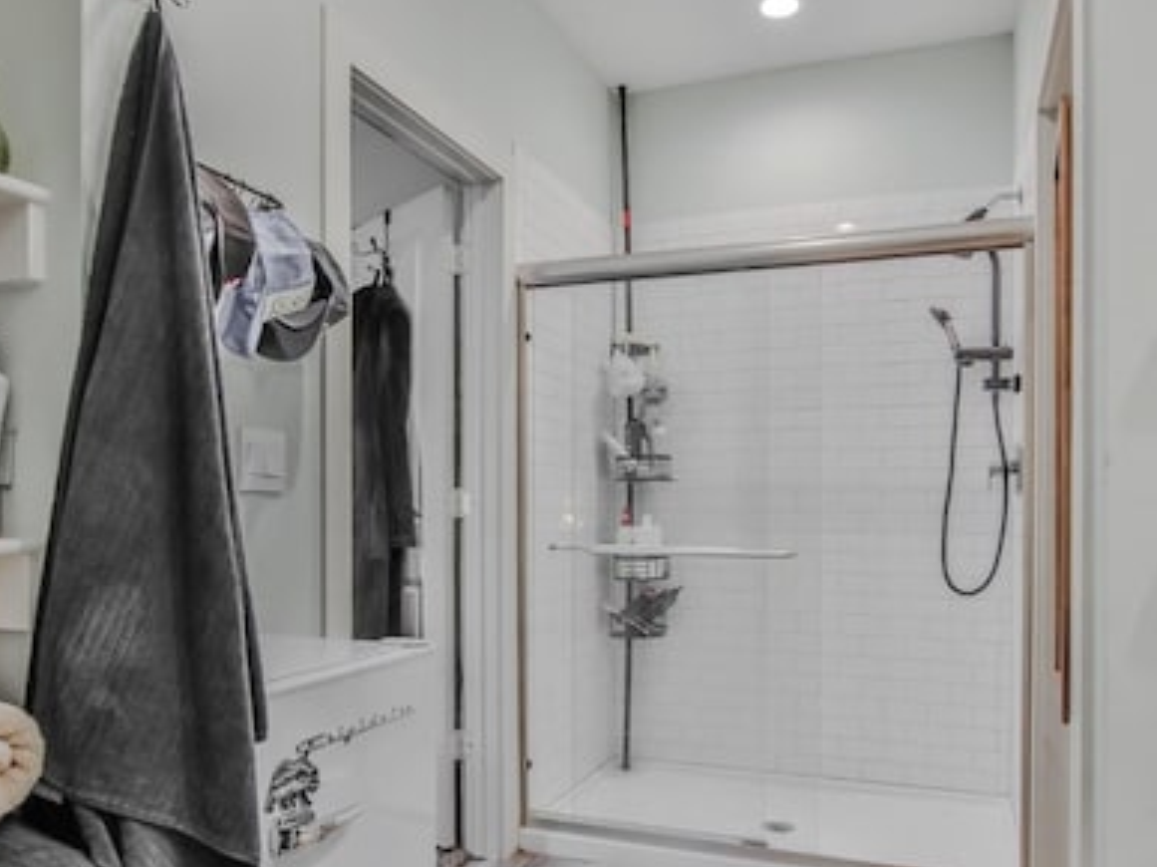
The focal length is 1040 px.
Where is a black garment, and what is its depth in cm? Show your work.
Position in the image: (381, 455)
Edge pixels: (378, 638), (384, 279)
Size in pixels = √((384 − 378)² + (638 − 279)²) = 359 px
Real size ≈ 81.0 cm
Distance from the camera = focal length × real size / size in pixels = 1040 × 81.0 / 359 = 234.7 cm
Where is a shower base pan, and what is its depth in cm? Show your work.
Position in the image: (799, 829)
Edge pixels: (542, 805), (1014, 859)
Size in pixels = √((1014 − 542)² + (859 − 805)²) = 475 px
Real size ≈ 136.6 cm
Distance from the camera = focal length × real size / size in pixels = 1040 × 136.6 / 475 = 299.1 cm
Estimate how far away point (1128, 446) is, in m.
1.575
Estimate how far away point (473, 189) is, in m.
2.897
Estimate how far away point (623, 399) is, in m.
3.328
